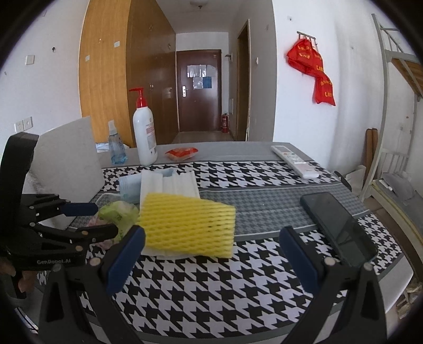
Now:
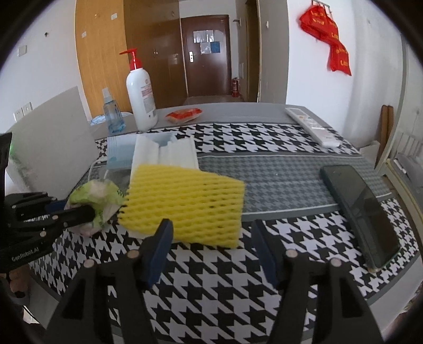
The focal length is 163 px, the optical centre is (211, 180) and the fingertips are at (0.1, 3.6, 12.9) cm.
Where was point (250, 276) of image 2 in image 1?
[246, 280]
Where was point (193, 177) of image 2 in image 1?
[194, 203]
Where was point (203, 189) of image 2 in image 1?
[202, 212]
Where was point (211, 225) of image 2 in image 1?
[210, 240]
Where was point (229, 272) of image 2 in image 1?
[229, 278]
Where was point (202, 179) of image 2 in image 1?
[202, 205]
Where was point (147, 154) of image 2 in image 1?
[153, 186]
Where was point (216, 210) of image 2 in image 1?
[213, 229]
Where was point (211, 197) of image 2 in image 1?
[209, 219]
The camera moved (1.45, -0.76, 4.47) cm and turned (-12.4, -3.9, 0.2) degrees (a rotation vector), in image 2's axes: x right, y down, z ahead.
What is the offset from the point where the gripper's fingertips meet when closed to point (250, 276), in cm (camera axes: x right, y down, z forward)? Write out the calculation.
In image 1: (246, 280)
Lens distortion: too large to triangulate
Depth ≈ 11.5 cm
Right of the camera ≈ 3.2 cm
Down from the camera ≈ 8.0 cm
Offset = (right, down, depth) − fingertips = (3.2, 8.0, 11.5) − (0.1, 3.6, 12.9) = (3.1, 4.4, -1.4) cm
Would the fingertips close on that exact spot? no
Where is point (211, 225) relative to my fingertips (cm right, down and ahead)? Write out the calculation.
In image 1: (210, 240)
Lens distortion: too large to triangulate
Depth ≈ 13.4 cm
Right of the camera = (x − centre x) × depth ÷ focal length = (211 − 211) × 13.4 ÷ 163 = 0.0 cm
Down from the camera = (y − centre y) × depth ÷ focal length = (225 − 180) × 13.4 ÷ 163 = 3.7 cm
Offset = (right, down, depth) − fingertips = (0.0, 3.7, 13.4) − (0.1, 3.6, 12.9) = (-0.1, 0.1, 0.5) cm
Would the fingertips close on that exact spot? yes
